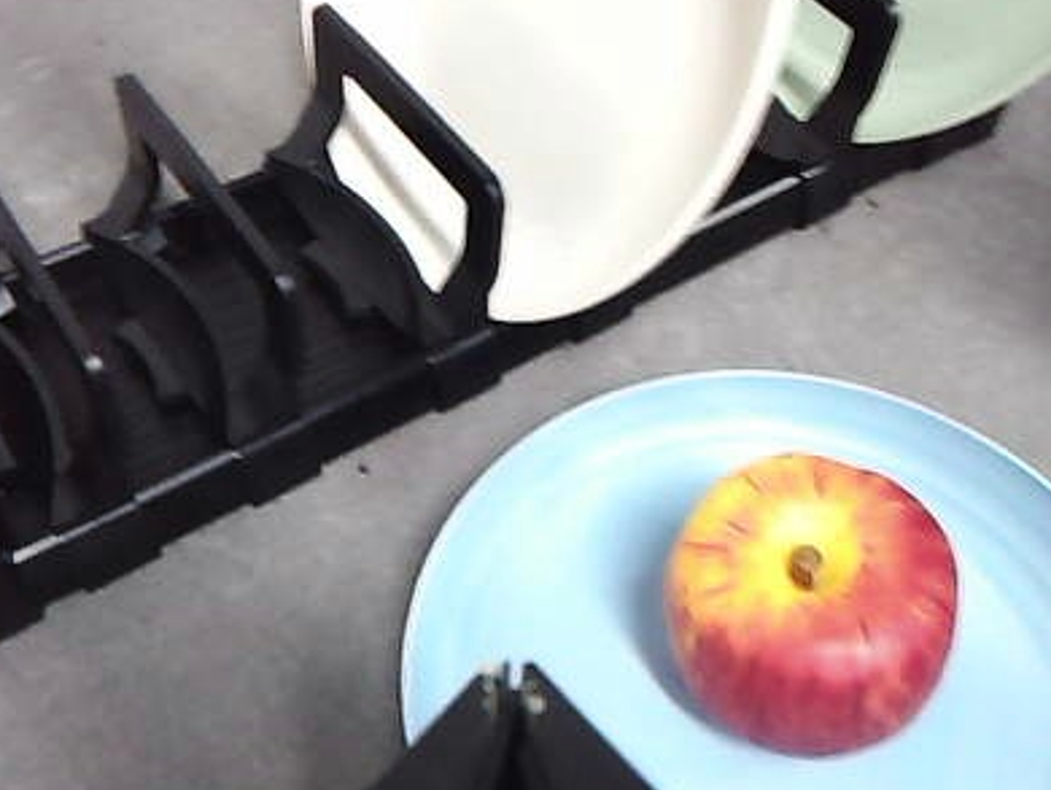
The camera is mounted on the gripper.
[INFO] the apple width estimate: 0.068 meters
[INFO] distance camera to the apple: 0.286 meters
